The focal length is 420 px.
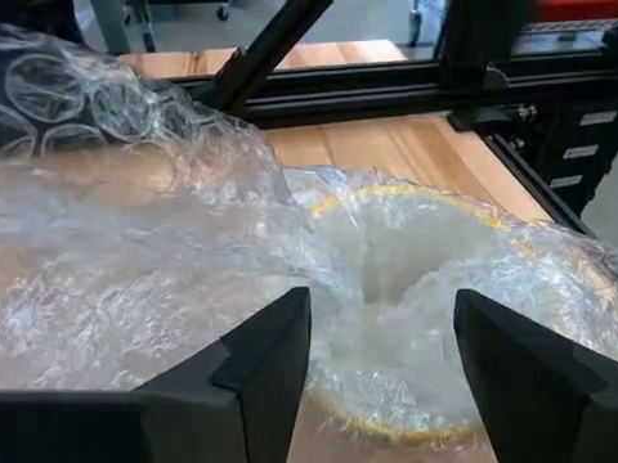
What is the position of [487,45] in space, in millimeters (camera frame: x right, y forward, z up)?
(150, 336, 156)

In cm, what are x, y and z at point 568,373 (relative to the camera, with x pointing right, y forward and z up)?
(3.9, 5.9, -2.2)

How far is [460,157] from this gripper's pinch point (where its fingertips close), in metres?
0.267

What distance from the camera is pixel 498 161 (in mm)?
335

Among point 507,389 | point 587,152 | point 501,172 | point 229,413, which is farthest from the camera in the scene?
point 587,152

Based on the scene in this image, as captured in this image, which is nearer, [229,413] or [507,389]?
[229,413]

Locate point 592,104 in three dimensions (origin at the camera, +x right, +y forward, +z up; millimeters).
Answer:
(276, 379, 124)

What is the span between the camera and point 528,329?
0.249 feet

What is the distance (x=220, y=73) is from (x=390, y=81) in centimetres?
15.1

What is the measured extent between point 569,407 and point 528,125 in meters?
0.392

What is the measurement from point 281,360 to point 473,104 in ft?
1.175

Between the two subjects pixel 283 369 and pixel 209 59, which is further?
pixel 209 59

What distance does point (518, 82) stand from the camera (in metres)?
0.361

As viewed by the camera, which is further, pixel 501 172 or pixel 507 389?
pixel 501 172

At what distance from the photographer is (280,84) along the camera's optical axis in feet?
1.258

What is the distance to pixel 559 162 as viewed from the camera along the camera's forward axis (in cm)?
42.2

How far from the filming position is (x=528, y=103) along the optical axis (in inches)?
14.54

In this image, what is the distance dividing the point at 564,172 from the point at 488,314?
17.06 inches

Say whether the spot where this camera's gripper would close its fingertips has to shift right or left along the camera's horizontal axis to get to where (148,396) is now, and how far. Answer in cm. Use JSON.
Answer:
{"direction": "left", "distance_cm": 3.5}

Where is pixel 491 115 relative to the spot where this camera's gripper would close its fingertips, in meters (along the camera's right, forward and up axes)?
(0.142, 0.251, 0.125)

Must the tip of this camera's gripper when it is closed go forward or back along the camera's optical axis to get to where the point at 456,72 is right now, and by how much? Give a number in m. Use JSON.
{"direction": "forward", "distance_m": 0.243}

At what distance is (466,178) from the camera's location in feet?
1.048

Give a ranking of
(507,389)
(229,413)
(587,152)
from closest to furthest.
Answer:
(229,413), (507,389), (587,152)

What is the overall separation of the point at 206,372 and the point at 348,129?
328 millimetres

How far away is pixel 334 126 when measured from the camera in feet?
1.216

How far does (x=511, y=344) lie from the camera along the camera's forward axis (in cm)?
7.3

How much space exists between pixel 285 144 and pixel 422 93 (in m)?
0.133
